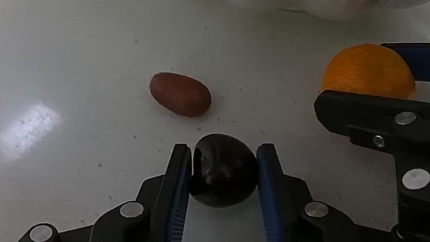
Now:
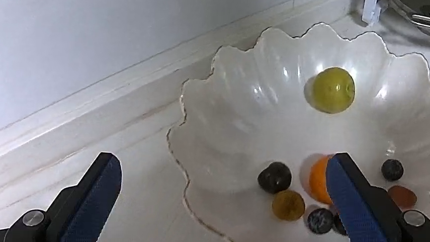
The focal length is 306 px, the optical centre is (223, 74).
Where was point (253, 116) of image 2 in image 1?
out of view
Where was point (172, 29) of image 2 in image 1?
out of view
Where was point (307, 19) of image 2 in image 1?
out of view
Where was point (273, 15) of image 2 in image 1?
out of view
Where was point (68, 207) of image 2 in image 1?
on the gripper
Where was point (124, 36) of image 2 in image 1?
out of view
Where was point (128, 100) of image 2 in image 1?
out of view
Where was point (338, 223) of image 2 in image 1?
out of view
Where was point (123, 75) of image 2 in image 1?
out of view
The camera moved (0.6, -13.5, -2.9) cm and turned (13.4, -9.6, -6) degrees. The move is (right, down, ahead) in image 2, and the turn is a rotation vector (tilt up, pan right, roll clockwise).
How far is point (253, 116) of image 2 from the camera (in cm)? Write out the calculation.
In image 1: out of view, so can't triangulate
Depth by eye ≈ 31.6 cm
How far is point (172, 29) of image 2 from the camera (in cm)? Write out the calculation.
In image 1: out of view, so can't triangulate
Depth by eye ≈ 33.2 cm
